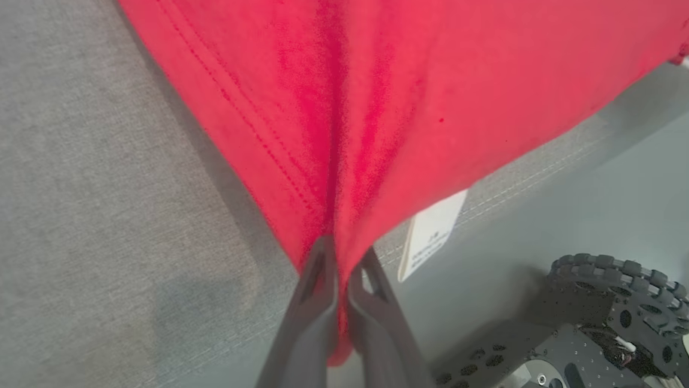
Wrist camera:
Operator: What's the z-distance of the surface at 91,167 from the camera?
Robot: Its depth is about 147 mm.
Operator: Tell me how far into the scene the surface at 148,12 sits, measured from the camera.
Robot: It's about 147 mm away.
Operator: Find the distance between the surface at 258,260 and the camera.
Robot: Maybe 175 mm.
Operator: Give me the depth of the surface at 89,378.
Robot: That's 149 mm.
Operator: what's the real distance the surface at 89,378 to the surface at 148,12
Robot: I get 149 mm.
